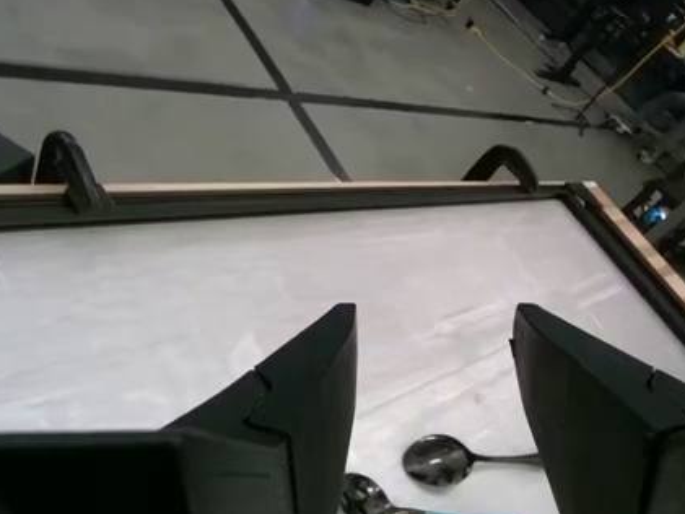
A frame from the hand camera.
Input: does the tool need to go right to center on the black spoon seen at (x=438, y=457)
Reply YES or NO.
Output: YES
Input: Estimate the distance between the camera and the black spoon seen at (x=438, y=457). Measure in centimetres.
Output: 39.8 centimeters
